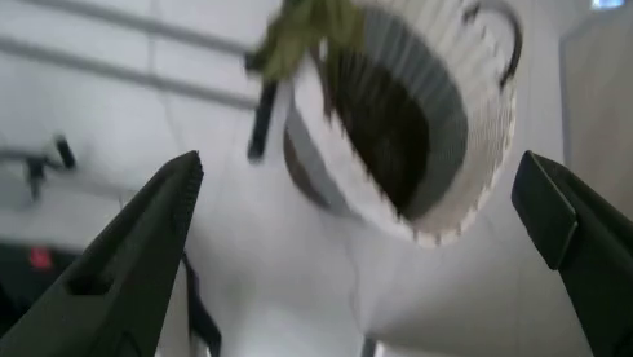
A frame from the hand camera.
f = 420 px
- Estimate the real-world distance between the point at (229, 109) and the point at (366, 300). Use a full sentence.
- The distance separating the point at (229, 109) and the point at (366, 300) is roughly 22.7 inches.
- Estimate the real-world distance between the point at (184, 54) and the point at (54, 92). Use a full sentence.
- The distance separating the point at (184, 54) and the point at (54, 92) is roughly 12.0 inches.
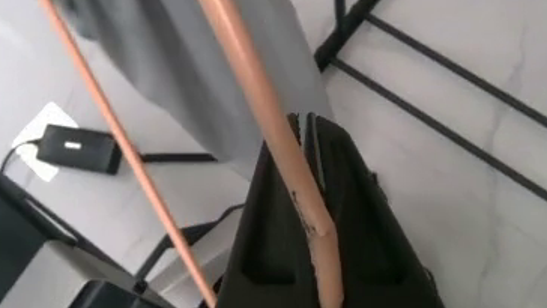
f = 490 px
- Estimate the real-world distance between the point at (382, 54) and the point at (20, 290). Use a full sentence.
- The distance separating the point at (382, 54) and the point at (20, 290) is roughly 39.2 inches.
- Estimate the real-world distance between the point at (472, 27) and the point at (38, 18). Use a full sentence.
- The distance separating the point at (472, 27) and the point at (38, 18) is roughly 45.1 inches.
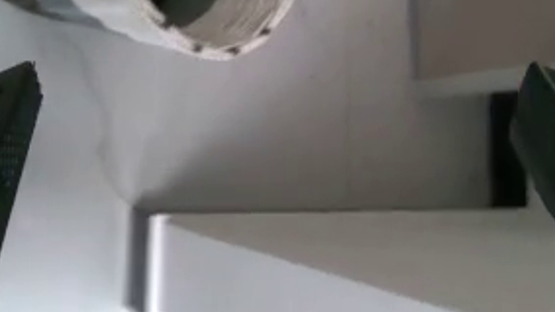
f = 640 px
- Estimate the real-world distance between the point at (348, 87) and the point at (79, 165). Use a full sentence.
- The distance separating the point at (348, 87) and the point at (79, 165) is roughly 19.7 inches.
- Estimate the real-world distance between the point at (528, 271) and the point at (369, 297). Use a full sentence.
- The distance separating the point at (528, 271) and the point at (369, 297) is roughly 6.9 inches.
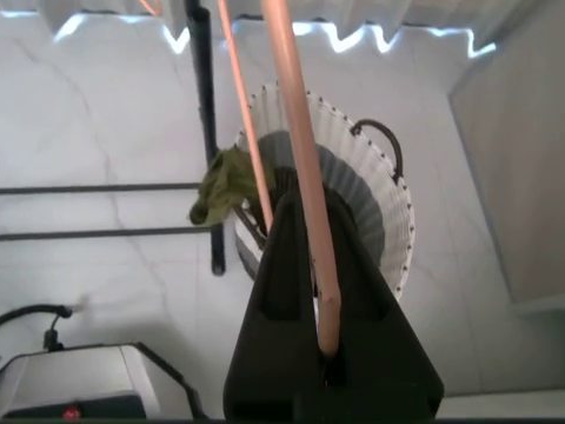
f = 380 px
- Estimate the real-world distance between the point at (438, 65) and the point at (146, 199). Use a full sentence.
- The distance separating the point at (438, 65) and the point at (146, 199) is roughly 46.5 inches.
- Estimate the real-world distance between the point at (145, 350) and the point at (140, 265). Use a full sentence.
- The distance separating the point at (145, 350) and the point at (140, 265) is roughly 13.7 inches.
